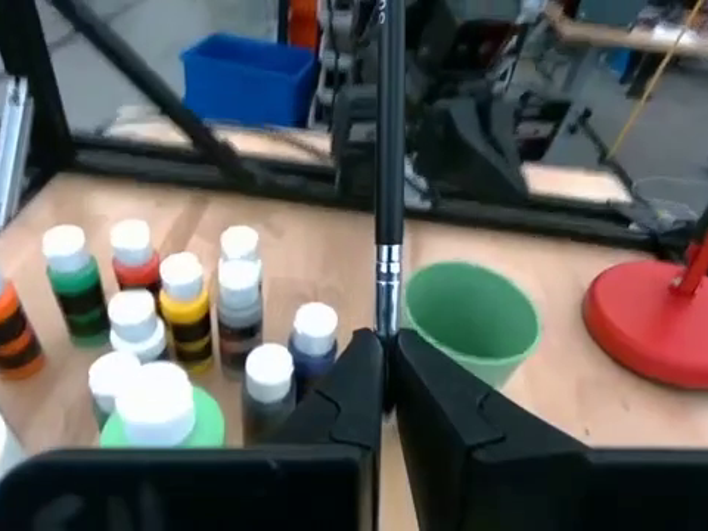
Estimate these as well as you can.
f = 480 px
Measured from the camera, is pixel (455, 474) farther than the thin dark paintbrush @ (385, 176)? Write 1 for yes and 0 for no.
0
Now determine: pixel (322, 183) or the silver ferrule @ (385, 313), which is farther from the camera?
Pixel (322, 183).
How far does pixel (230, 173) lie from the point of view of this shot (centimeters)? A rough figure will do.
54cm.
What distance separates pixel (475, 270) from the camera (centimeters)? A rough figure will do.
32cm.
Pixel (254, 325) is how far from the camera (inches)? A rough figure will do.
13in.
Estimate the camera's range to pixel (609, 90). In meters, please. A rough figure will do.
3.50m.
